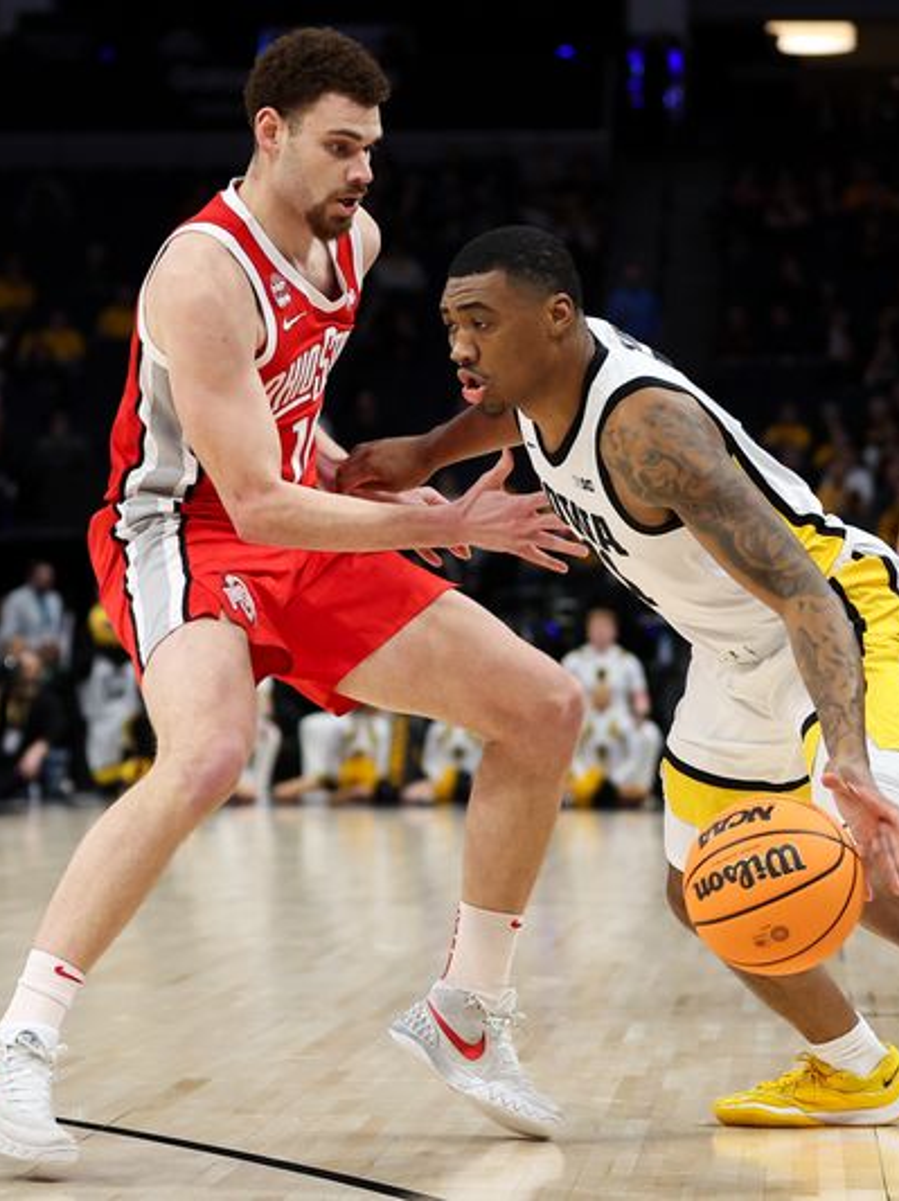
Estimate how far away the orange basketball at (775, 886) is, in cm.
390.8
